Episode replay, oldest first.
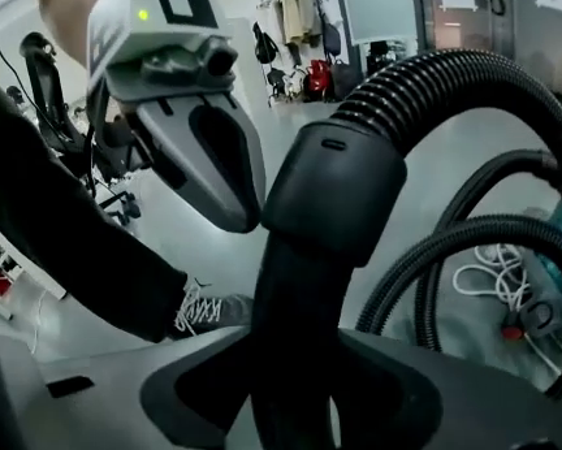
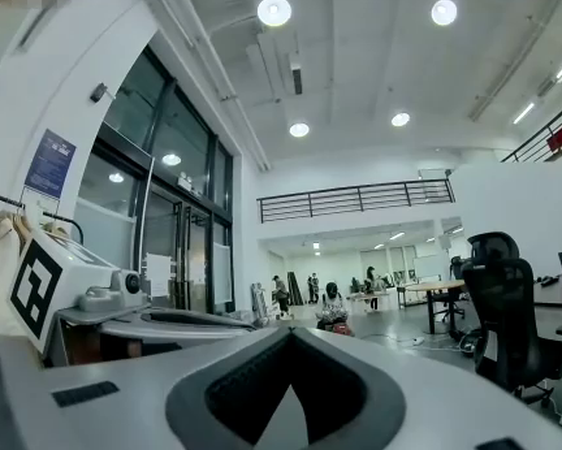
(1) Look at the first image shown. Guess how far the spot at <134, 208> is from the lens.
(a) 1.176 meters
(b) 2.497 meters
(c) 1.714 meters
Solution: (a)
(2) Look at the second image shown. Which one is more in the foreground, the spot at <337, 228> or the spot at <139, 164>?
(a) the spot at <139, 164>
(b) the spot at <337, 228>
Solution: (a)
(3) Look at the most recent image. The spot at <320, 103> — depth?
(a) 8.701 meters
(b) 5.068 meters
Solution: (b)
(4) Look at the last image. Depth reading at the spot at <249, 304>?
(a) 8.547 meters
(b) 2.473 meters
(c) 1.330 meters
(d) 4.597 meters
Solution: (d)
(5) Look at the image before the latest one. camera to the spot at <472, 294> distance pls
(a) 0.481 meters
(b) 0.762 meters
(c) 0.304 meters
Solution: (c)
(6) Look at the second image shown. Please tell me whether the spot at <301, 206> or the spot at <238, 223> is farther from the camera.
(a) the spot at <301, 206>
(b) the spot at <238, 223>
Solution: (a)
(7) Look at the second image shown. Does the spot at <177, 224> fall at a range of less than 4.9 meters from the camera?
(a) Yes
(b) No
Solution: (a)
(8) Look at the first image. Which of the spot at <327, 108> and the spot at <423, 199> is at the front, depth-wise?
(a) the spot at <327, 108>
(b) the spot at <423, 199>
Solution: (b)
